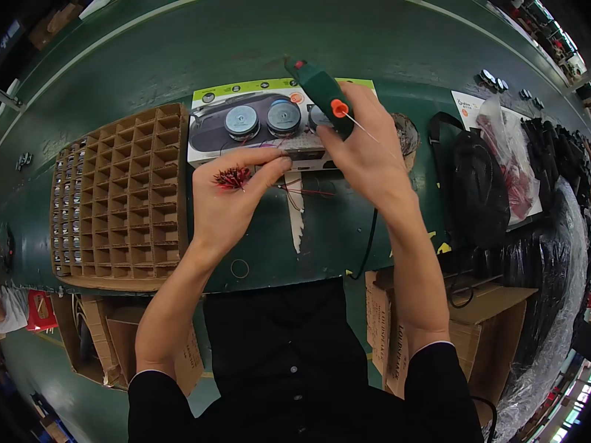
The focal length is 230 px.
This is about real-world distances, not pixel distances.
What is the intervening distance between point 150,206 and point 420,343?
495 millimetres

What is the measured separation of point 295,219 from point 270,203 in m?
0.052

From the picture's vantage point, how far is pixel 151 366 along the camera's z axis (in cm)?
24.0

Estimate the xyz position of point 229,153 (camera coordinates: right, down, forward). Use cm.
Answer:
(-6.6, -6.8, 21.4)

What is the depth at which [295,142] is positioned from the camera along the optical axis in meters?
0.290

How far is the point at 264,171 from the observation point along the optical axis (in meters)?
0.224

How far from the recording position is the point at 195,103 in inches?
11.32

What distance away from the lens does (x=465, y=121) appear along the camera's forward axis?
424 millimetres

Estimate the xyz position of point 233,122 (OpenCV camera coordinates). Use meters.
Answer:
(-0.080, -0.128, 0.263)

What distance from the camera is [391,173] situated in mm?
200

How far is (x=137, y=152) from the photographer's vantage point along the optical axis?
34.7 cm

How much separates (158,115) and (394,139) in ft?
1.328

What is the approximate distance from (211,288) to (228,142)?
0.245 metres

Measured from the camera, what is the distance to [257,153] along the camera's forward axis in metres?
0.215

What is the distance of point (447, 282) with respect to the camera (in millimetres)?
672

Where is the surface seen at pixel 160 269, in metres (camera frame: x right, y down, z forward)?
(-0.229, 0.082, 0.329)
